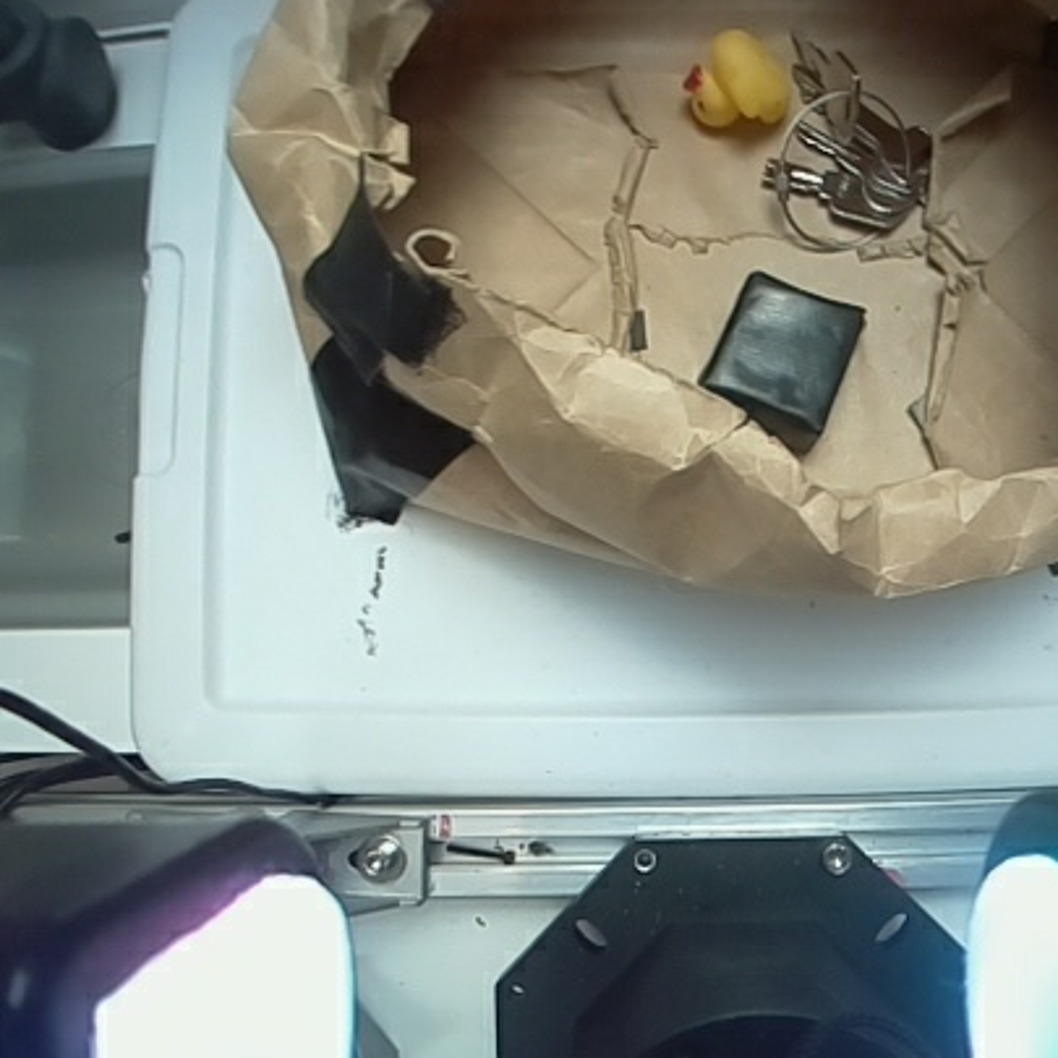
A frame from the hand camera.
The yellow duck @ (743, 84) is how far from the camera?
28.8 centimeters
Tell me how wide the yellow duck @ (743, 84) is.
3.5 centimeters
